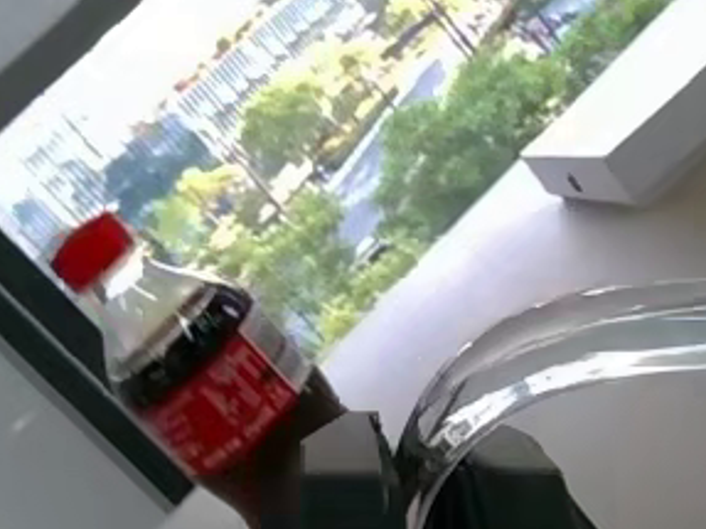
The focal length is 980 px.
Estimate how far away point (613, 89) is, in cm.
46.3
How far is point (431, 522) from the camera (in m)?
0.085
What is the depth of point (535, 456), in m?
0.082
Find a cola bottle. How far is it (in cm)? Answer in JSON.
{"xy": [220, 382], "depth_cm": 30.9}
